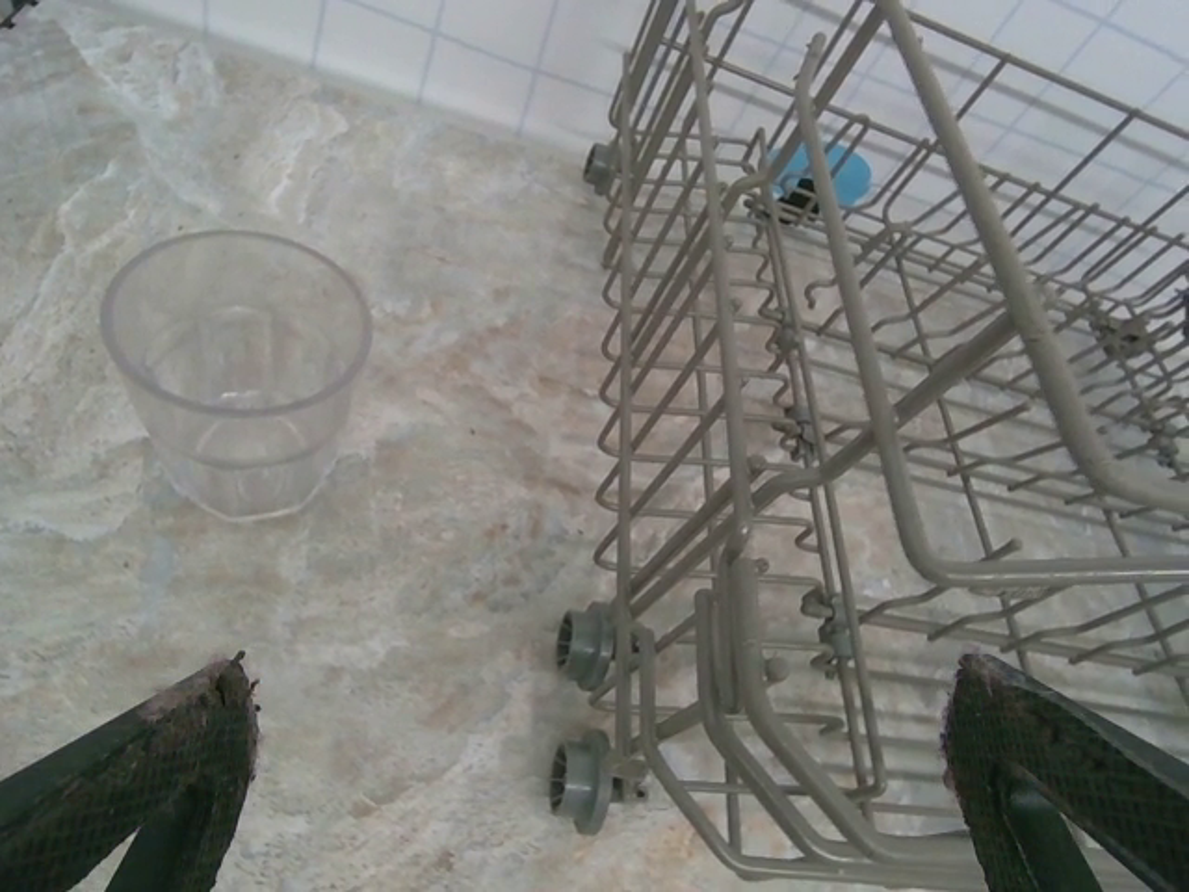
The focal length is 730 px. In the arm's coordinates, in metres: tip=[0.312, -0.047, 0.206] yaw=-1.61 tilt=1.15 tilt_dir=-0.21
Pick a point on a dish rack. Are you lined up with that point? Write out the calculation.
Dish rack: pixel (894, 437)
Where the gripper would land if lowered straight down: (399, 873)
Gap right in the image ≈ 0.065 m
Gap up in the image ≈ 0.060 m
Image right, in the arm's axes = (cos(yaw), sin(yaw)) = (cos(-1.61), sin(-1.61)) = (-0.039, -0.999)
Image up, in the arm's axes = (-sin(yaw), cos(yaw)) = (0.999, -0.039)
Move = gap right × image right + gap up × image up = 0.065 × (-0.039, -0.999) + 0.060 × (0.999, -0.039) = (0.057, -0.067) m
Target = tip + move = (0.312, -0.047) + (0.057, -0.067) = (0.369, -0.114) m
Length of the move = √(0.057² + (-0.067)²) = 0.088 m
Lined up (within 0.02 m)? 0.088 ≥ 0.02, so no
